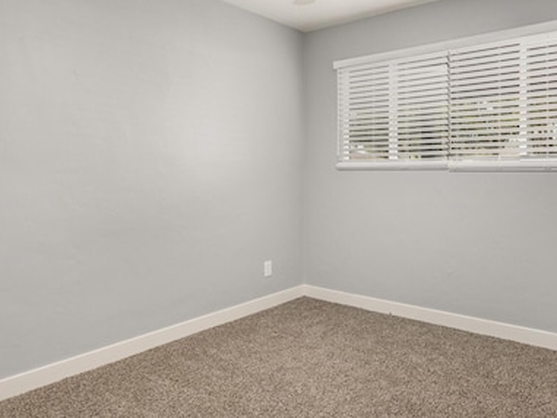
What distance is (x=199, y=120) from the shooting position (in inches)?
133

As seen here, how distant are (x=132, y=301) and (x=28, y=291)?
0.62 meters

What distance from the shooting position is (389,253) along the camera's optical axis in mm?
3681

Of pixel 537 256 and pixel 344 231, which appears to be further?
pixel 344 231

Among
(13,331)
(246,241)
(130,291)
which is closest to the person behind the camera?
(13,331)

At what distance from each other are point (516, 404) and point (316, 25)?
3176 mm

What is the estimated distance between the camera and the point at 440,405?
2.27 m

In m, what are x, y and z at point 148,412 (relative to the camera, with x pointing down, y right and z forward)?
(0.95, -0.59, 2.36)

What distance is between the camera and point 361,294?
389cm

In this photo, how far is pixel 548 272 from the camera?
2857 millimetres

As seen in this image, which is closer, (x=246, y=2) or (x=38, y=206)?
(x=38, y=206)

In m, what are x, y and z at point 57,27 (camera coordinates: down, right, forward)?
(-1.00, -1.20, 2.63)

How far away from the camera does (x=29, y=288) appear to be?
8.63 ft

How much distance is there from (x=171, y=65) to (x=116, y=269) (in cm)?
137

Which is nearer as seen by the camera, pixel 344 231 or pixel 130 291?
pixel 130 291

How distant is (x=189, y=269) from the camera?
338cm

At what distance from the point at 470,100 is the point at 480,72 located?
0.20 meters

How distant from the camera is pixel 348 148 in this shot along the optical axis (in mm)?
3923

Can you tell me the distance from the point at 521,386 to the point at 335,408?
3.27ft

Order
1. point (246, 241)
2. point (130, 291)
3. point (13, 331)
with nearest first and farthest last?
1. point (13, 331)
2. point (130, 291)
3. point (246, 241)

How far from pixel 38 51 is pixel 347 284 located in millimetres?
2758

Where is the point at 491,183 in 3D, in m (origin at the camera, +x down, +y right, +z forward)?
(-0.17, 1.47, 3.07)

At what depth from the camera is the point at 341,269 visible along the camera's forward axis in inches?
158
